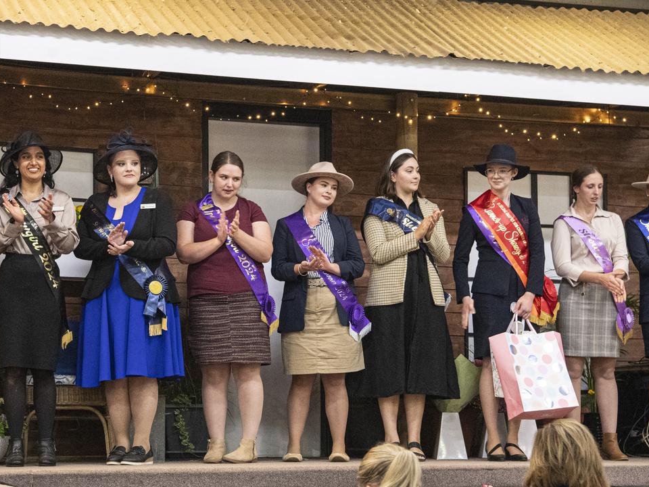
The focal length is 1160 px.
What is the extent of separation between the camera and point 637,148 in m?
8.37

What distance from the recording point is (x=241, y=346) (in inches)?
234

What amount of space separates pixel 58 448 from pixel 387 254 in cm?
230

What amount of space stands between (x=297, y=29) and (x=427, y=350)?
194 cm

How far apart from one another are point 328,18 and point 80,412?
2748 mm

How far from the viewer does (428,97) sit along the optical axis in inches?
296

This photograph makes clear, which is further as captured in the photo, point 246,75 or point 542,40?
point 542,40

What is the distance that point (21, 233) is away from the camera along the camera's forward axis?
569 cm

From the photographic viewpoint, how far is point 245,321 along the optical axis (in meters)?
5.99

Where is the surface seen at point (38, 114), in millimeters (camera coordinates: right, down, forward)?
(-1746, -788, 7040)

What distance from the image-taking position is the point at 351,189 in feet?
24.3

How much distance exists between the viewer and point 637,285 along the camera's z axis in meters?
8.10

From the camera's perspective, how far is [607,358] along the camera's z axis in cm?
648

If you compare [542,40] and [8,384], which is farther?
[542,40]

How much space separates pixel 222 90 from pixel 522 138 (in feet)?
7.36

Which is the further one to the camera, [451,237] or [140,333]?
[451,237]

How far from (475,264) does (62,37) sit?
342cm

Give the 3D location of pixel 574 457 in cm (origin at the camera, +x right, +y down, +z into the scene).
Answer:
(73, 62, 338)

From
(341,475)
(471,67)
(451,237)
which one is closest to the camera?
(341,475)

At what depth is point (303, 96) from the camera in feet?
23.8

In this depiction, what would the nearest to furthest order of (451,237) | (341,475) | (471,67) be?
(341,475) → (471,67) → (451,237)

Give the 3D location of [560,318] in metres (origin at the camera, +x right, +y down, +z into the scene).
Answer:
(1.33, 0.42, 6.58)

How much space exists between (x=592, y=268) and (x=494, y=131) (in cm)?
183
